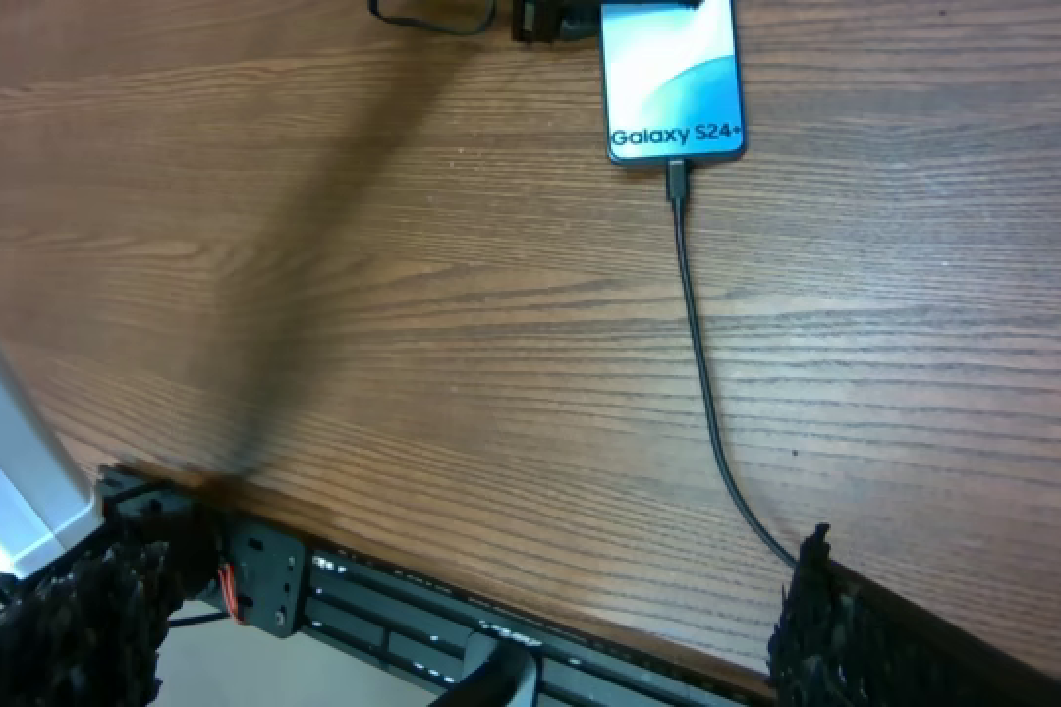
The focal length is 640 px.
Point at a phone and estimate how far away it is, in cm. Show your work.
Position in the image: (670, 48)
Edge pixels: (603, 85), (736, 80)
Size in pixels = sqrt((736 - 603)^2 + (85 - 80)^2) = 133 px
Physical size ≈ 7.3 cm
Depth = focal length * physical size / size in pixels = 640 * 7.3 / 133 = 35.1 cm
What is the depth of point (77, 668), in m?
0.075
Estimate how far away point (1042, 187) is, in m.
0.291
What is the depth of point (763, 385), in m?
0.336
